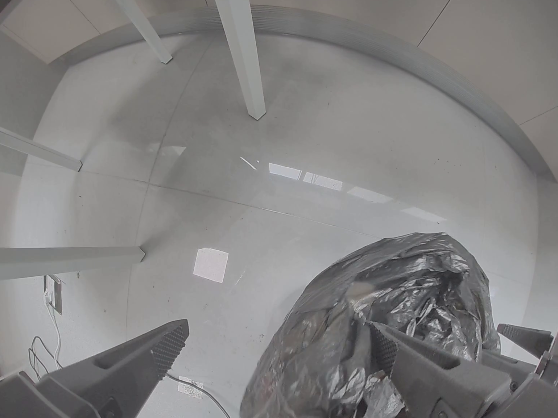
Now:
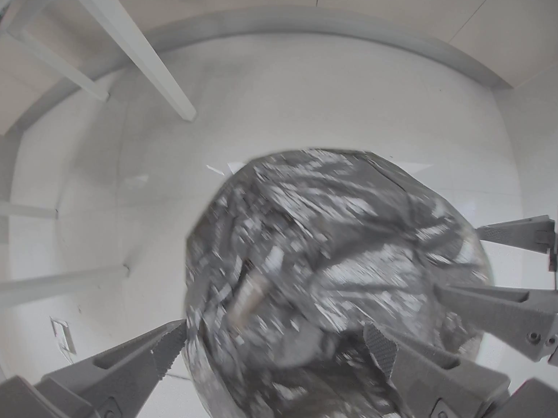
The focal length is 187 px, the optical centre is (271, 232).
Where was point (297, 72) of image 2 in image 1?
[377, 105]
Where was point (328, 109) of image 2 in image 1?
[397, 154]
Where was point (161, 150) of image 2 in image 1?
[215, 139]
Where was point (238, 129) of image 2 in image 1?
[304, 146]
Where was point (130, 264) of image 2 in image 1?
[147, 249]
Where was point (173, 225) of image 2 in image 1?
[208, 224]
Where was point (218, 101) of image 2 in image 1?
[291, 107]
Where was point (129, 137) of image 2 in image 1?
[183, 113]
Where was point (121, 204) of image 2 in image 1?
[155, 182]
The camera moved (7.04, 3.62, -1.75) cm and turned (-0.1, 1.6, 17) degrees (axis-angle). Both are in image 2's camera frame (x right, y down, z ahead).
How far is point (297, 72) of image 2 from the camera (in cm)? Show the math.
In image 1: (377, 105)
Lens distortion: too large to triangulate
Estimated depth ~ 34.7 cm
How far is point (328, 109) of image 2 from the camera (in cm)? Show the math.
In image 1: (397, 154)
Lens distortion: too large to triangulate
Estimated depth ~ 34.5 cm
